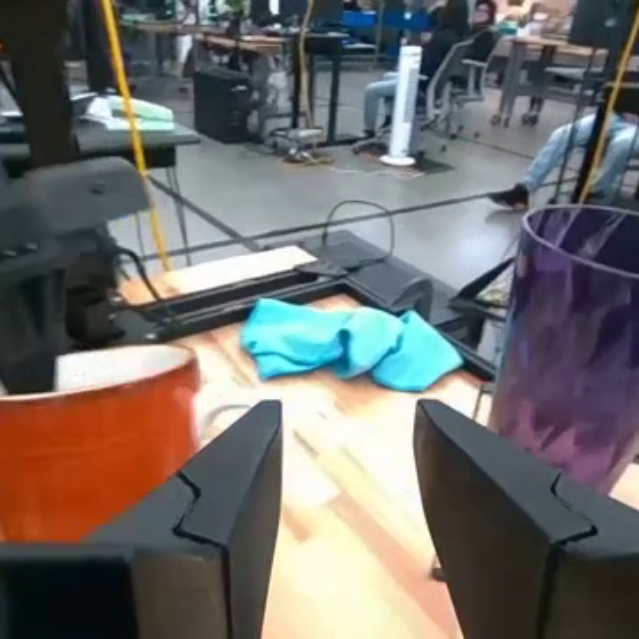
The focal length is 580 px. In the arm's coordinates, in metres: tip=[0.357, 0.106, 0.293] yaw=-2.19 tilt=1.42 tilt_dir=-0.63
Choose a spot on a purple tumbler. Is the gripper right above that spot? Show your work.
Purple tumbler: at (611, 338)
Spot straight below the gripper: below the image
Gap right in the image ≈ 0.118 m
Gap up in the image ≈ 0.116 m
Image right, in the arm's axes = (cos(yaw), sin(yaw)) = (cos(-2.19), sin(-2.19)) = (-0.580, -0.814)
Image up, in the arm's axes = (-sin(yaw), cos(yaw)) = (0.814, -0.580)
Move = gap right × image right + gap up × image up = 0.118 × (-0.580, -0.814) + 0.116 × (0.814, -0.580) = (0.026, -0.163) m
New position = tip + move = (0.357, 0.106) + (0.026, -0.163) = (0.383, -0.057) m
Length of the move = √(0.026² + (-0.163)²) = 0.165 m
Lined up (within 0.02 m)? 0.165 ≥ 0.02, so no
